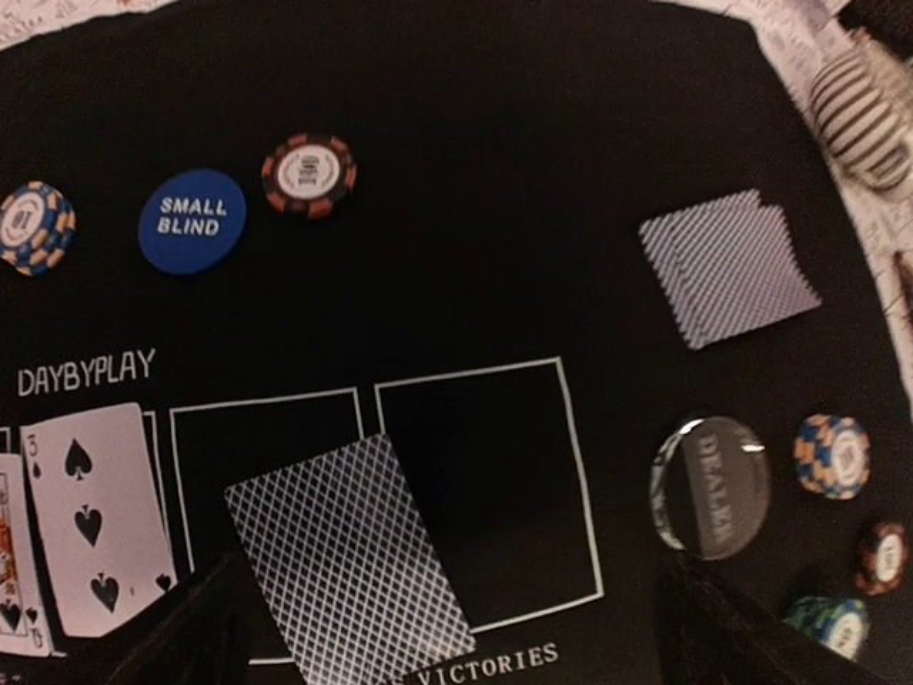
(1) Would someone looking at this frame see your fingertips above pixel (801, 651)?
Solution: Yes.
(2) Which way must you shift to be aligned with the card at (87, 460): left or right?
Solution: Left, as far as I can tell.
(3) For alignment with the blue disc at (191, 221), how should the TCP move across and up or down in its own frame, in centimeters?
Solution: The gripper should go 11 cm to the left and 5 cm up.
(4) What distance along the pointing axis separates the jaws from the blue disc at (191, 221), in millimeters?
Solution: About 114 mm along the axis.
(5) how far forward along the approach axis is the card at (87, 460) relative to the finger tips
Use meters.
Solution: 0.05 m in the pointing direction.
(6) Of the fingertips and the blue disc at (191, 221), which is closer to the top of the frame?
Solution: The blue disc at (191, 221) is nearer the top of the frame than the fingertips.
